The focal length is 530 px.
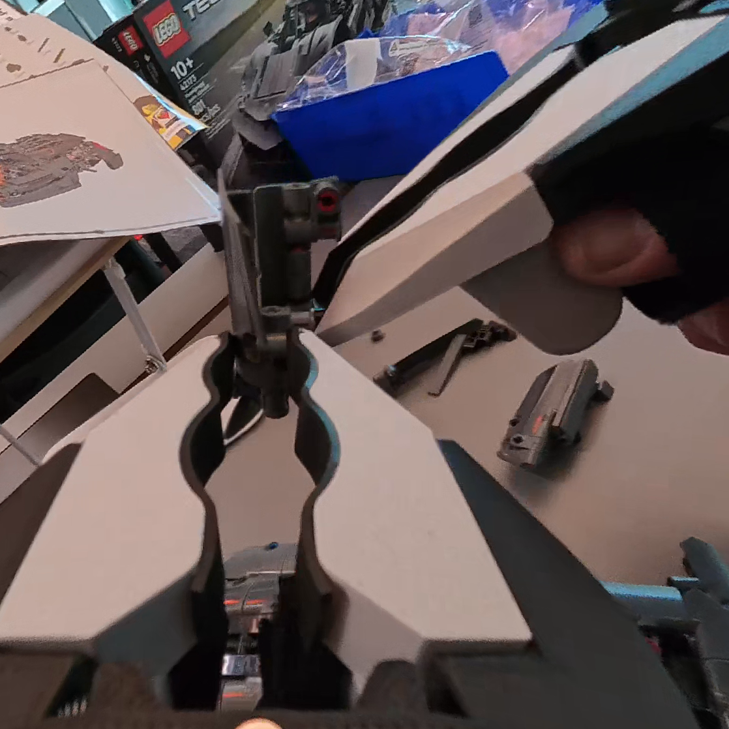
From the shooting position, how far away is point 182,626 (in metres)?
0.07

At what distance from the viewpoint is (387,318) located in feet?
0.46

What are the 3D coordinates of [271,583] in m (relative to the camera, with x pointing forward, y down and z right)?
(0.230, 0.100, -0.044)

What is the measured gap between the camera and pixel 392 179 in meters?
0.61

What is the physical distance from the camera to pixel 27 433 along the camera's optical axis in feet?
1.73

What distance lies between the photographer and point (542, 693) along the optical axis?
0.06m

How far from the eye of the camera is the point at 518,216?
0.397ft

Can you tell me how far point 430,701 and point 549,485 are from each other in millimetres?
240

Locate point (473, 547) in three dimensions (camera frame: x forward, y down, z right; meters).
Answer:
(0.078, 0.026, 0.014)

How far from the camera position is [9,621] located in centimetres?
5.6

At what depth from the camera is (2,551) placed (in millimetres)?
64

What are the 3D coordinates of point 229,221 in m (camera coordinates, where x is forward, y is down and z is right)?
(0.127, -0.035, -0.034)

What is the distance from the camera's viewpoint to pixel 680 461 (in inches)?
10.84
